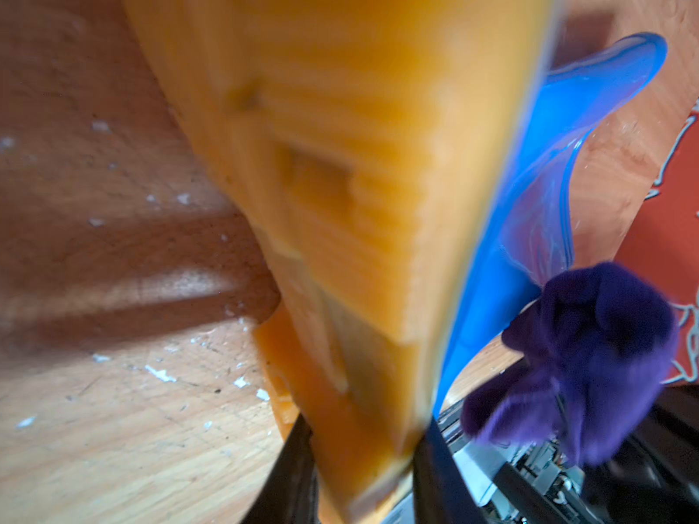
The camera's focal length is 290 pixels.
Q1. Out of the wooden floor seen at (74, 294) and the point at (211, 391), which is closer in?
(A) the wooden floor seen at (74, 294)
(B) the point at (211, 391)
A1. A

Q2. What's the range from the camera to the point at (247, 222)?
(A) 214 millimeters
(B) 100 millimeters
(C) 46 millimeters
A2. B

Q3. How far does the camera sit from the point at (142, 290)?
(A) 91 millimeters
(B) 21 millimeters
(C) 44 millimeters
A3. A

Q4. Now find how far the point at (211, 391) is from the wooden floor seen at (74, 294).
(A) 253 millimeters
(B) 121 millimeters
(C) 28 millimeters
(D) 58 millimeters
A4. D

